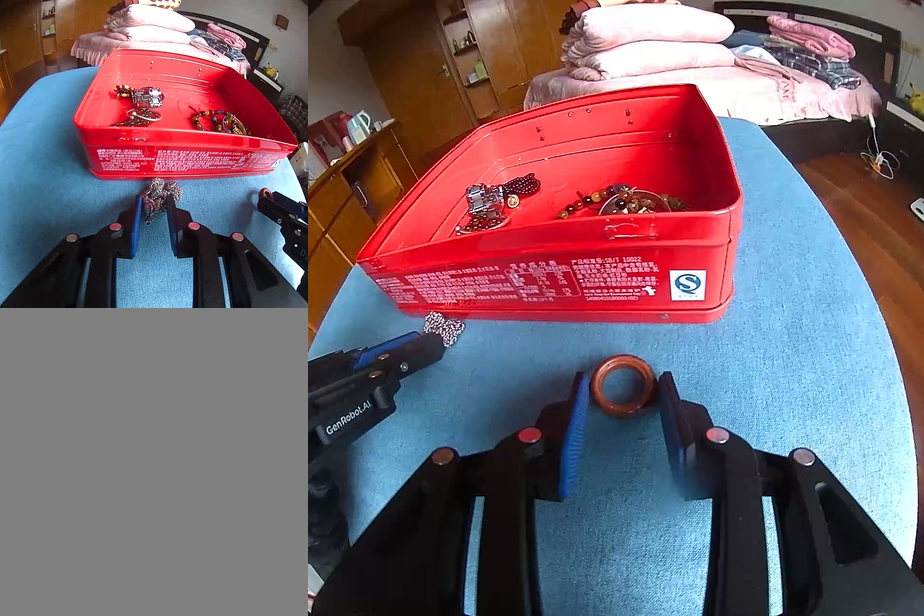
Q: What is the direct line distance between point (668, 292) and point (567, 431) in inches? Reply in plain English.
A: Close to 2.9 inches.
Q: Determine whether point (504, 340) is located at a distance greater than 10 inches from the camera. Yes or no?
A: No
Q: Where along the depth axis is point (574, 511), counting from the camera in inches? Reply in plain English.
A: Approximately 4.0 inches.
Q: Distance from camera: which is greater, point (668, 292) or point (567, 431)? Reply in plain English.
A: Point (668, 292) is the more distant one.
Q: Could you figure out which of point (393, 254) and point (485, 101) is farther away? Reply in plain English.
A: Point (485, 101), by depth.
